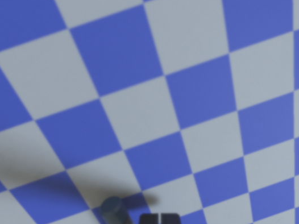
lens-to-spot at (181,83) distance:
83 mm
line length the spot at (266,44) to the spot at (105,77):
55 mm
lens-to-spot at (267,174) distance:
109 mm
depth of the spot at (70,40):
71 mm
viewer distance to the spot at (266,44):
81 mm
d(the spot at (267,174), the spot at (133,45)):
84 mm
